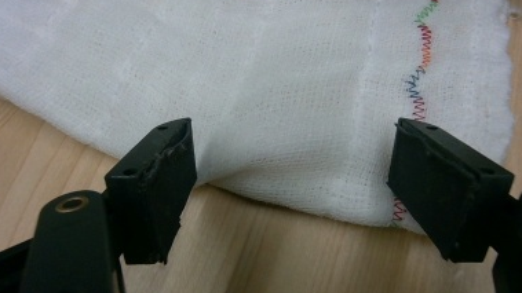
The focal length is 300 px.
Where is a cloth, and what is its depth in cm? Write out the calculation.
Position in the image: (272, 85)
Edges: (21, 107), (508, 107)
Size in the image = 508 - 21 = 487 px
Physical size: about 19.2 cm
Distance from the camera = focal length * physical size / size in the image = 300 * 19.2 / 487 = 11.8 cm
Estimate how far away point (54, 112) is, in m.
0.121
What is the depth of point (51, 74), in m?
0.126
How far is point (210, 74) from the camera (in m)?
0.123
